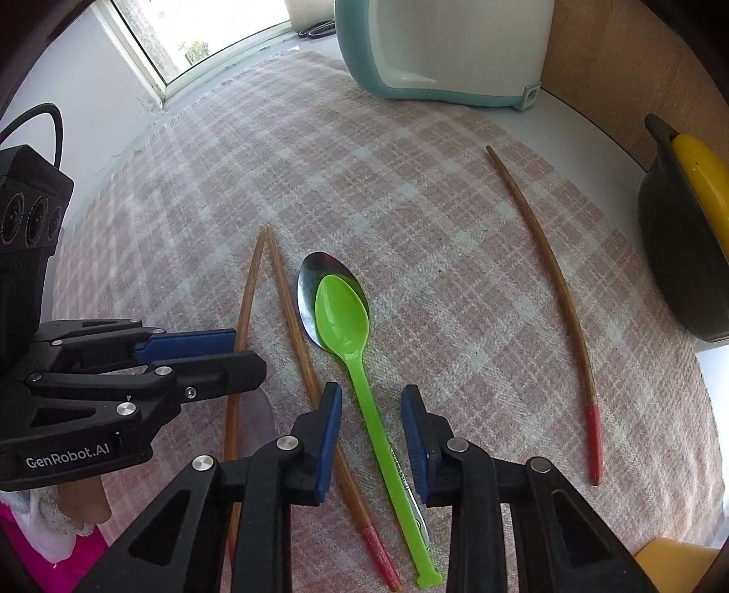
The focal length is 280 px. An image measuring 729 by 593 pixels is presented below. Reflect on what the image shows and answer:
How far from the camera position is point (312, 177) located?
174mm

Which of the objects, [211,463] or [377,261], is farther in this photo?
[377,261]

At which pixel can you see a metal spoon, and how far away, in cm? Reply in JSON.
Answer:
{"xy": [315, 273], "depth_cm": 13.8}

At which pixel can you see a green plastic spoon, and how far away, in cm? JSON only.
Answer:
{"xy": [342, 314], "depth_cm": 13.6}

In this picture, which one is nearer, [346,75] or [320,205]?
[320,205]

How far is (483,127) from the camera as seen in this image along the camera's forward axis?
0.171 meters

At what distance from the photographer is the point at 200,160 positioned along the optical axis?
0.683ft

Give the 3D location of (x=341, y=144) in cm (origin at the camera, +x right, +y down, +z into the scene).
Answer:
(-1.9, -12.8, 18.1)

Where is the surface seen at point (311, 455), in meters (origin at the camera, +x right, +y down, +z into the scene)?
(-0.016, 0.041, 0.075)

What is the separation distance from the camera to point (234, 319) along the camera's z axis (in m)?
0.152

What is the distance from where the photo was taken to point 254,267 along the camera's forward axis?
0.160 meters

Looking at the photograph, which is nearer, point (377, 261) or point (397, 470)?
point (397, 470)

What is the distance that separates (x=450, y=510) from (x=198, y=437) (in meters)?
0.146

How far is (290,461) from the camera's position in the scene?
7.0 centimetres

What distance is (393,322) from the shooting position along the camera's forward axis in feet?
0.455

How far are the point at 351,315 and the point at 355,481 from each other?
8.1 centimetres

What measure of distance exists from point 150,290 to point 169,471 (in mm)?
136

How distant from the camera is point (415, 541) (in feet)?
0.342

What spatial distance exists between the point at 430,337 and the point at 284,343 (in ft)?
0.246
